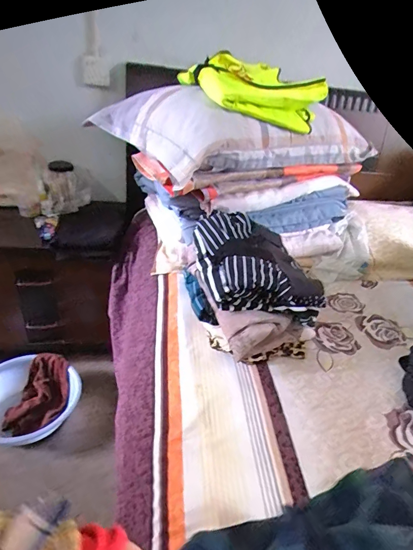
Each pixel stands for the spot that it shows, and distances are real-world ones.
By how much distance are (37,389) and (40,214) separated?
639 millimetres

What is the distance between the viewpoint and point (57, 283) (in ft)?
4.041

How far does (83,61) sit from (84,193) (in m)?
0.500

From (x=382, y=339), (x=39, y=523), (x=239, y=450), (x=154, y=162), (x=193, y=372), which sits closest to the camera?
(x=39, y=523)

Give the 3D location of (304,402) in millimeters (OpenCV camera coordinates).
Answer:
(172, 224, 621)

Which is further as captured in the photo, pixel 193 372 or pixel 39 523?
pixel 193 372

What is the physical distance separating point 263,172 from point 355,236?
0.444 metres

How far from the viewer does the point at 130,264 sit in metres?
1.142

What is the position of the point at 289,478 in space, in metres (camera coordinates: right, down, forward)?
(0.119, 0.291, 0.508)

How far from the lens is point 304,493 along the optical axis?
1.603 feet

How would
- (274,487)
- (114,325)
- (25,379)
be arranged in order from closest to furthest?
(274,487)
(114,325)
(25,379)

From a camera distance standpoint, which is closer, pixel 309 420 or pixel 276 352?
pixel 309 420

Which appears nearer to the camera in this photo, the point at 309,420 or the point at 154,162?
the point at 309,420

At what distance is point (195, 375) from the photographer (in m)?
0.677

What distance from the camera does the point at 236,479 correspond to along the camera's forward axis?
1.666 ft

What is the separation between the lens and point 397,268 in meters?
1.079

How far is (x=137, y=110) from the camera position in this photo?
0.918 m

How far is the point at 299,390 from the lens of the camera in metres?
0.644

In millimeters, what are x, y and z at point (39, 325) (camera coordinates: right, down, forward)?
(-637, 193, 1358)

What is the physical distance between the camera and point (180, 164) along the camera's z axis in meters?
0.712

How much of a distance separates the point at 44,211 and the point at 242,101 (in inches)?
32.68

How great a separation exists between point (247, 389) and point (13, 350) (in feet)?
3.689

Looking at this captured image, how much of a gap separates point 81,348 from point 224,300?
96.1 cm
